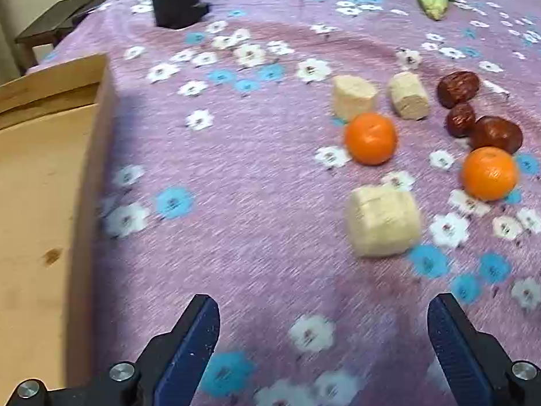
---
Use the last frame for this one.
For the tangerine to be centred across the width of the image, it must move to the left.
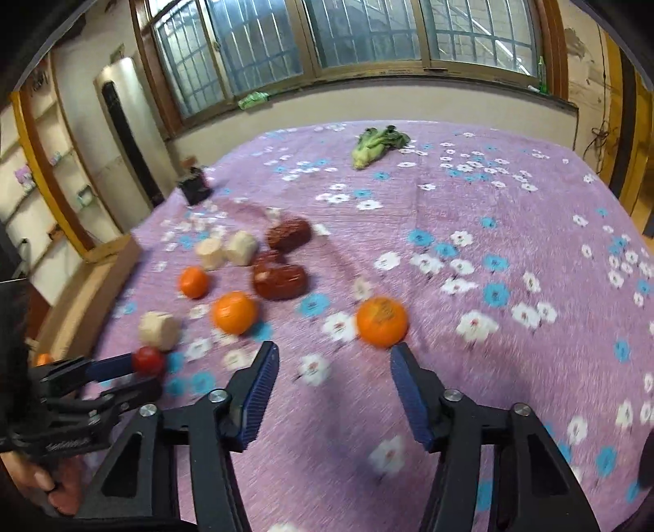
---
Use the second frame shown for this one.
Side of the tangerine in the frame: left.
